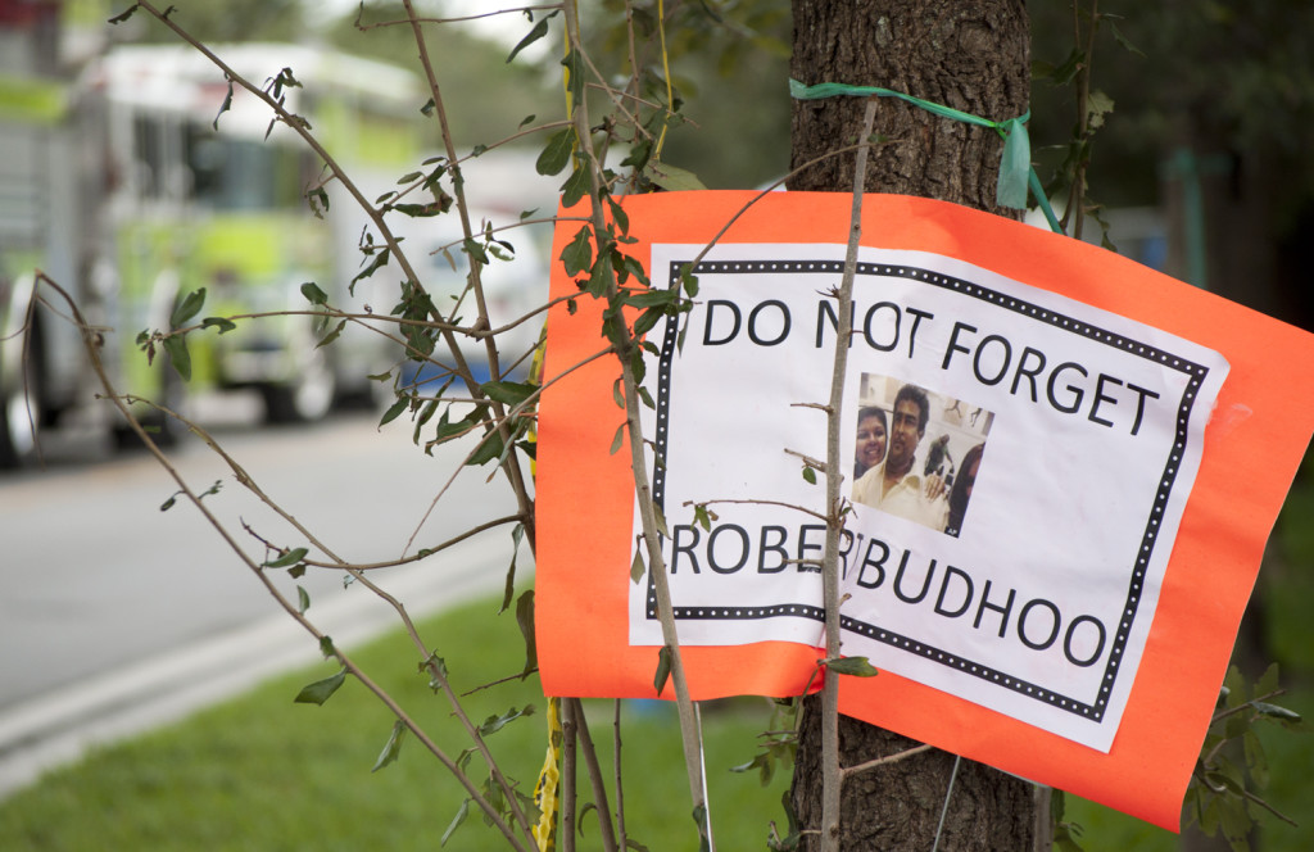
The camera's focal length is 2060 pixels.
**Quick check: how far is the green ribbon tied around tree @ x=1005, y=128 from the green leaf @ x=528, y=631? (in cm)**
36.0

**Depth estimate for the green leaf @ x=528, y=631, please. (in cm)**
108.4

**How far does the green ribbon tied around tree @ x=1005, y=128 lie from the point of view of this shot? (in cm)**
105.5

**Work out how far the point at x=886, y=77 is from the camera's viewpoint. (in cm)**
104.9

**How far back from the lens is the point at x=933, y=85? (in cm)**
104.6

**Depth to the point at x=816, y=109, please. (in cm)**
108.1

